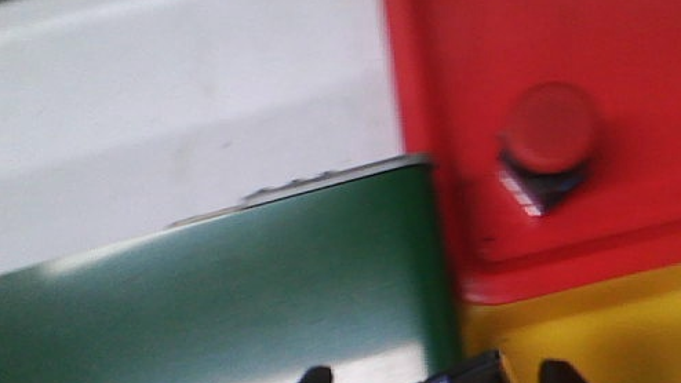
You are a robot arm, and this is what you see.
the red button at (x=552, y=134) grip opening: 3.6 cm
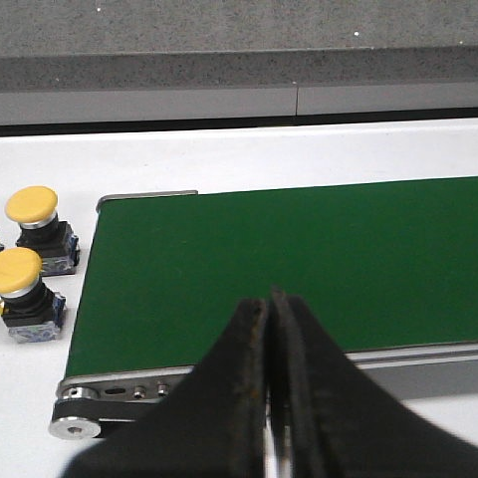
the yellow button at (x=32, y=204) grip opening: 3.6 cm
